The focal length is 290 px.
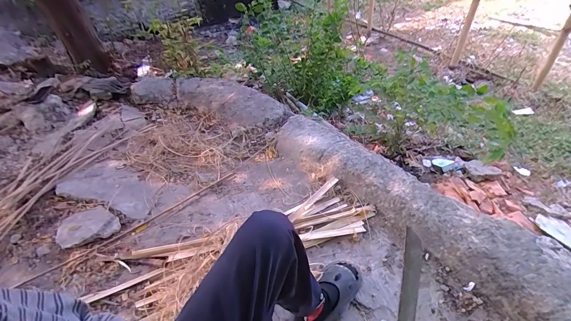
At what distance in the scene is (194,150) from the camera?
5.244 feet

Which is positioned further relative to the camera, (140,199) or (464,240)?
(140,199)

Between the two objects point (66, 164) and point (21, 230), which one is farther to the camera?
point (66, 164)

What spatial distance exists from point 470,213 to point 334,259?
1.807 ft

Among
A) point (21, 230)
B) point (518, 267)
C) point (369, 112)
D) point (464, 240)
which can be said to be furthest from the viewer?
point (369, 112)

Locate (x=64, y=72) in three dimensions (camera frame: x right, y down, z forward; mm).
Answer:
(-1584, -632, 2112)

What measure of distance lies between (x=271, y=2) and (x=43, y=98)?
5.558ft

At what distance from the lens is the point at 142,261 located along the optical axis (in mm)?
1090

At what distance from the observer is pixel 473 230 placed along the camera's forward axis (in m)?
1.06

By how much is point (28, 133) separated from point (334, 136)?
5.987ft

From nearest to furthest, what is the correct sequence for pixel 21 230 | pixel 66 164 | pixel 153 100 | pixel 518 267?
pixel 518 267, pixel 21 230, pixel 66 164, pixel 153 100

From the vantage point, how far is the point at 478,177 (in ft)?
6.34

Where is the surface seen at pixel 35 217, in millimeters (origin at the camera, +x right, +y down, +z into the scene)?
(-1080, 247, 1272)

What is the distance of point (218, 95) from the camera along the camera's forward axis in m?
1.90

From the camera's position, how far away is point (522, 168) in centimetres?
207.8

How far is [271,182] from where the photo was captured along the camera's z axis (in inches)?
55.87

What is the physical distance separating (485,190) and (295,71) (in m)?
1.85

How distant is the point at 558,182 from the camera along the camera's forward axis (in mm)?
1967

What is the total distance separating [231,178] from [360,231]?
66.2cm

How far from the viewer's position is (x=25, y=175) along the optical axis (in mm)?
1506

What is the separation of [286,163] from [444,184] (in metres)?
1.02

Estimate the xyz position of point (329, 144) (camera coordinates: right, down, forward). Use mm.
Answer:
(219, -83, 1476)

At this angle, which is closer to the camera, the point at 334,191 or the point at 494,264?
the point at 494,264
